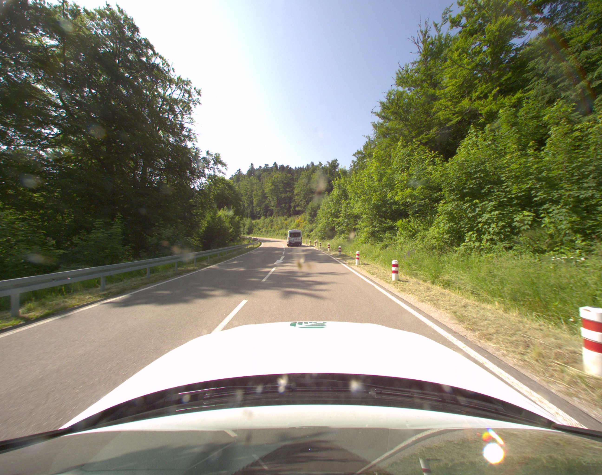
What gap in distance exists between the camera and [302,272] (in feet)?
31.8

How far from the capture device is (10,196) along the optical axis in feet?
47.2

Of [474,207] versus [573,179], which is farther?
[474,207]

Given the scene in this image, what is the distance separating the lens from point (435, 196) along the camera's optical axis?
506 inches

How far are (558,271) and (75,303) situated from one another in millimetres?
11321

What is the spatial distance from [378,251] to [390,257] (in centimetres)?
197

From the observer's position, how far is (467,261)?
7.69m

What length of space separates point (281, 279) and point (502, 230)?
791 centimetres

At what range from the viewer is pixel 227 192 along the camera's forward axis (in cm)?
6784

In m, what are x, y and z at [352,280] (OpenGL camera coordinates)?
(1.64, -1.52, -7.75)

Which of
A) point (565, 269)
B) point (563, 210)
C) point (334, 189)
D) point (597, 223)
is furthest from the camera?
point (334, 189)

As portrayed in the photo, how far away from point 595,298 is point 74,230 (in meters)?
25.6

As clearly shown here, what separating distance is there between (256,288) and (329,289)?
7.24 feet

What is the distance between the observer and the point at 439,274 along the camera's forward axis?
24.8ft

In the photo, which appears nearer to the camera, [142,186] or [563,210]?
[563,210]

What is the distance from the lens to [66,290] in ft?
23.3

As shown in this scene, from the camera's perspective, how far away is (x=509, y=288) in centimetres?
512

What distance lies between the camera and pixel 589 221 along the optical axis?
19.3 ft

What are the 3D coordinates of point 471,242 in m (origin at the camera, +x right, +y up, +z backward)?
(6.38, -0.26, -8.65)

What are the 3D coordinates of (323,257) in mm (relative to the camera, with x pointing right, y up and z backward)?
(1331, -1545, -16782)

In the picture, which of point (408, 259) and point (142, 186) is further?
point (142, 186)

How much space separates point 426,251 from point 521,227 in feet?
11.0

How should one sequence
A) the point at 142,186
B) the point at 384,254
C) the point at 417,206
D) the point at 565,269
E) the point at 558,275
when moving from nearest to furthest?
the point at 558,275
the point at 565,269
the point at 384,254
the point at 417,206
the point at 142,186
